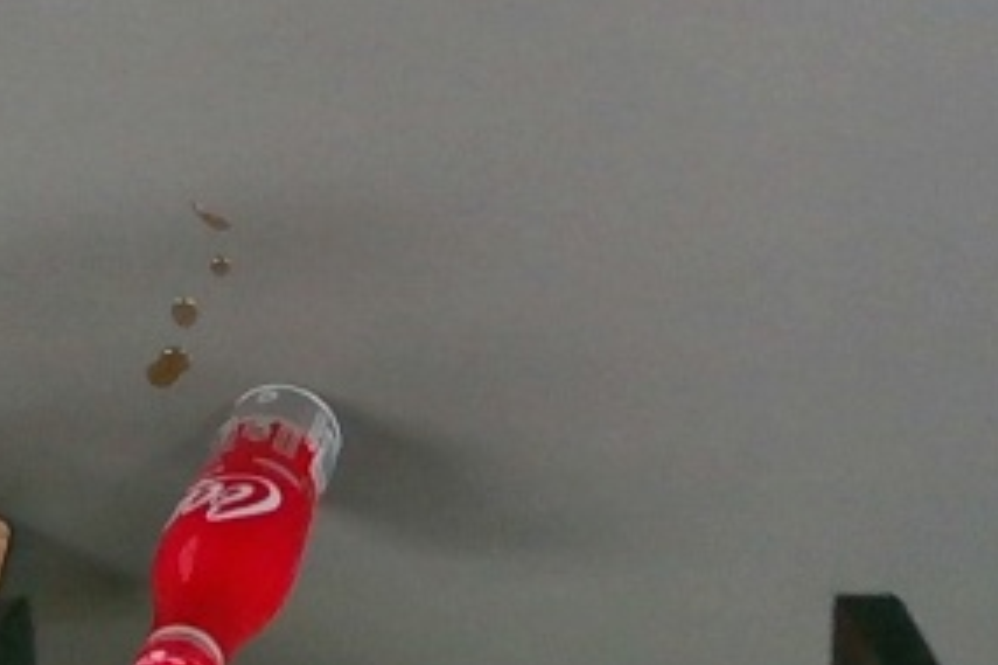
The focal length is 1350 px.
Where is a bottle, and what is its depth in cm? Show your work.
Position in the image: (232, 540)
Endpoints: (165, 528), (290, 591)
Size in pixels = sqrt((290 - 165)**2 + (591 - 528)**2) = 140 px
Actual size ~ 5.2 cm
Distance = focal length * actual size / size in pixels = 1350 * 5.2 / 140 = 50.1 cm
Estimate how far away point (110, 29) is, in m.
0.563
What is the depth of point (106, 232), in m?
0.587
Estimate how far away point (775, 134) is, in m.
0.567
